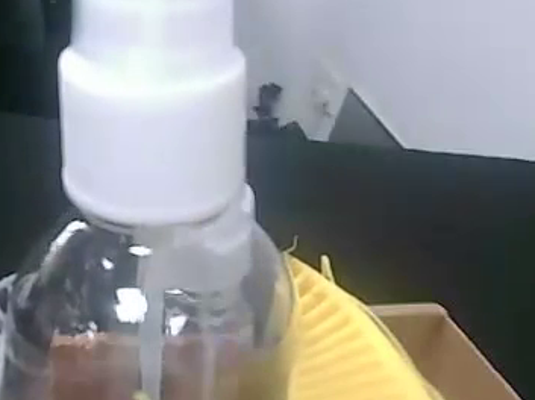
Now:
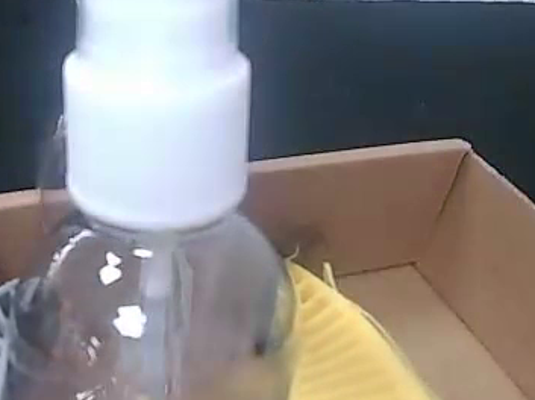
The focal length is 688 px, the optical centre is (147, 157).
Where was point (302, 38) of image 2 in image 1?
[316, 176]
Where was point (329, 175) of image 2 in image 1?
hidden
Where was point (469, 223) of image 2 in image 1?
[441, 374]
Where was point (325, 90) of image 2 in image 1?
[332, 227]
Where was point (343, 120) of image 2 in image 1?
[346, 258]
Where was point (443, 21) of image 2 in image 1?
[443, 171]
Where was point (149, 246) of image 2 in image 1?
moved
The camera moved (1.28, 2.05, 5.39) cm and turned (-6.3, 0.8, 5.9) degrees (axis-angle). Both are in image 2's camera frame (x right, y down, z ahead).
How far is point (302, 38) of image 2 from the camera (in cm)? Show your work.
Match in image 1: (316, 176)
Lens distortion: small
With the camera's turn undone = (316, 176) rotated by (6.3, -0.8, -5.9) degrees = (304, 83)
Parallax in y = 83 - 38 = 45 px
Pixels from centre = 83 - 157 = -74 px
Depth = (focal length × move down - pixels from centre × move ahead) / parallax = (688 × 2.05 - (-74) × 5.39) / 45 = (1410.4 - (-398.86)) / 45 = 1809.26 / 45 = 40.2 cm
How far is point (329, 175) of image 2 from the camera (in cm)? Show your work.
Match in image 1: hidden, so can't triangulate
Depth ≈ 20.4 cm
